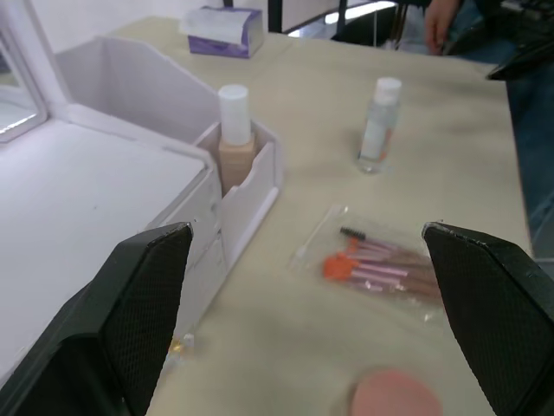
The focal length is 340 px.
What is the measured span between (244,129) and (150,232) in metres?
0.210

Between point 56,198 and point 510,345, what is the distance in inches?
8.04

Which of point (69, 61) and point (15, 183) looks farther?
point (69, 61)

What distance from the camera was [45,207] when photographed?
178 millimetres

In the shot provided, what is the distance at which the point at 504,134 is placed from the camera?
0.453 m

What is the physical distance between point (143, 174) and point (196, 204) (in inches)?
1.38

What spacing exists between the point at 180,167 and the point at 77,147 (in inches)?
2.88

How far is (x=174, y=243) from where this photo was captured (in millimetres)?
86

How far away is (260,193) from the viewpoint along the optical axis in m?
0.317

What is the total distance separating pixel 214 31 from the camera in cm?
59.7

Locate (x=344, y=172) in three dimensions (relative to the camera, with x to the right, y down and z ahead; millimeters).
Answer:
(80, -39, 398)

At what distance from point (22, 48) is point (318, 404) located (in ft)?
0.954

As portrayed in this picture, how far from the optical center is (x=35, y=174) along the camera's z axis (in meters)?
0.196

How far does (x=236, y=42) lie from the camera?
0.597 metres

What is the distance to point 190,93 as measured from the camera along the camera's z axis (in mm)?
312

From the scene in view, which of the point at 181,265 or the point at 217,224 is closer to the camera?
the point at 181,265

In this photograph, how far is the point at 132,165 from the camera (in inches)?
7.97

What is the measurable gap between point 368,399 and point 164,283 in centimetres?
19.2

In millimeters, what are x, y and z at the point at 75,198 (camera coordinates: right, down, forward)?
(-108, -4, 183)

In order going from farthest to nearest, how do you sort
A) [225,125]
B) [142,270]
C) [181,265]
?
1. [225,125]
2. [181,265]
3. [142,270]

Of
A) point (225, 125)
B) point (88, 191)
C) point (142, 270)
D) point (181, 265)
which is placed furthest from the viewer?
point (225, 125)

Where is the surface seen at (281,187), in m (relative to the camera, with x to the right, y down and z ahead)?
(0.007, -0.020, 0.381)

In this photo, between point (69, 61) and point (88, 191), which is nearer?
point (88, 191)
